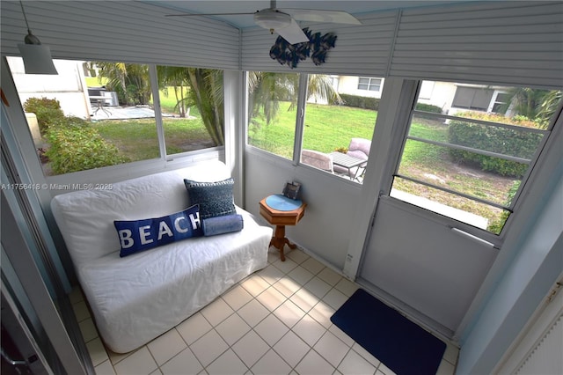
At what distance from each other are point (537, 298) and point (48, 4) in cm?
334

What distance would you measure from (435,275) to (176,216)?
228 cm

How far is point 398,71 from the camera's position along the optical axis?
1.74m

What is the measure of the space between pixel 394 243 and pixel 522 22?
167 cm

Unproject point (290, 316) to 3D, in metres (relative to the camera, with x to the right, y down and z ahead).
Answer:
(0.08, 1.12, 2.14)

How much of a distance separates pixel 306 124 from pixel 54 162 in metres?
2.26

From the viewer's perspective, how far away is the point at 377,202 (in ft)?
7.23

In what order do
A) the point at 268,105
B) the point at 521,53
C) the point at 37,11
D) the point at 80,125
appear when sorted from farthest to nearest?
the point at 268,105 > the point at 80,125 > the point at 37,11 > the point at 521,53

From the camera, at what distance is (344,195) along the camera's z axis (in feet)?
7.93

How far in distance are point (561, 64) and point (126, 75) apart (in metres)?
3.02

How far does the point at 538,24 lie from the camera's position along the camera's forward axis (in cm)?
126

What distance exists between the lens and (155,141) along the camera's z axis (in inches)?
102

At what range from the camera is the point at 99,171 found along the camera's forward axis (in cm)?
225

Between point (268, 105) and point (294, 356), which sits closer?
point (294, 356)

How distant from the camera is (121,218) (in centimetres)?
210

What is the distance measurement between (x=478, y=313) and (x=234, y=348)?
184 cm

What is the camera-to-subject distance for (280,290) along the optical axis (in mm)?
2406

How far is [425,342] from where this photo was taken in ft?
6.58

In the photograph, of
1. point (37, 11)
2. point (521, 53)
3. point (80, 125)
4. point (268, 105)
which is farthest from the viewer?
point (268, 105)

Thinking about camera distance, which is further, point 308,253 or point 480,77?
point 308,253

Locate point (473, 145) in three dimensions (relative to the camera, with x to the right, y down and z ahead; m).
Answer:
(1.35, -0.29, 1.73)

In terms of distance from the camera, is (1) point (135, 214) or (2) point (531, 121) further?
(1) point (135, 214)

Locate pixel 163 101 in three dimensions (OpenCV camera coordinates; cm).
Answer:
(-120, -87, 251)
